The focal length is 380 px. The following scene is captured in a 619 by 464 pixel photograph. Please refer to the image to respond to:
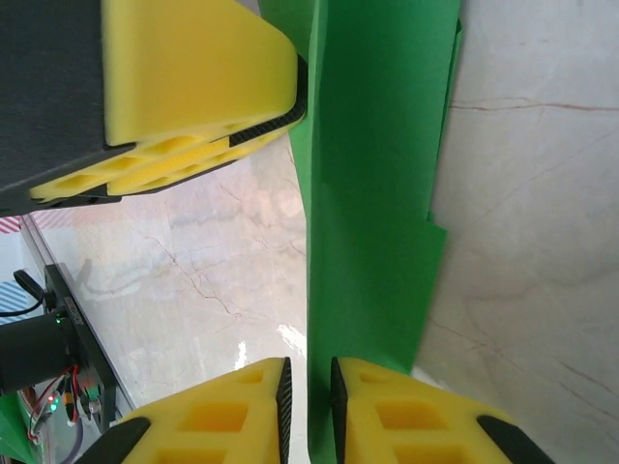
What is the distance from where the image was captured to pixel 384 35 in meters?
0.087

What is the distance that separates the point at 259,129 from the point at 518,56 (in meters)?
0.057

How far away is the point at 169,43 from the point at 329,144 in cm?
4.7

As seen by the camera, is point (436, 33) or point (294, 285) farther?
point (294, 285)

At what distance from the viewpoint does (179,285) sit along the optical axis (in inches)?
7.81

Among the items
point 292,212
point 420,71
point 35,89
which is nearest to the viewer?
point 35,89

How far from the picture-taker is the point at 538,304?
0.251ft

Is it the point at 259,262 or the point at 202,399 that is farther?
the point at 259,262

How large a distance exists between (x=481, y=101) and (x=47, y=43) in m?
0.081

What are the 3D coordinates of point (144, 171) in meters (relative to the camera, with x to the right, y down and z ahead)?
(-0.042, -0.016, 0.098)

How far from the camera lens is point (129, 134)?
0.211 feet

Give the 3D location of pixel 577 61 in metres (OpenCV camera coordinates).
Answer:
(0.048, -0.030, 0.066)

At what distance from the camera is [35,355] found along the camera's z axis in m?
0.338

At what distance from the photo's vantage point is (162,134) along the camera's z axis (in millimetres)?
68

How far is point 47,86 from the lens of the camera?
0.063 meters

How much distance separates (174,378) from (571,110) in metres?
0.224

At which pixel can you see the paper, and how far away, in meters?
(376, 193), 0.096 meters

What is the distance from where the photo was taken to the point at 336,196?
0.330ft
